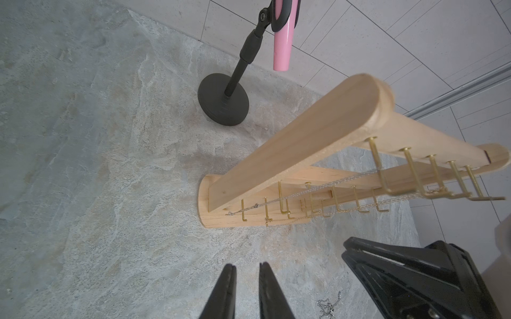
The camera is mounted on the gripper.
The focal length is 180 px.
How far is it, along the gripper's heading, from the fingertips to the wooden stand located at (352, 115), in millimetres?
21 millimetres from the fingertips.
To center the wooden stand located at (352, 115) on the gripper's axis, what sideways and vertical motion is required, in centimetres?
It's 4.8 centimetres to the right and 7.1 centimetres up.
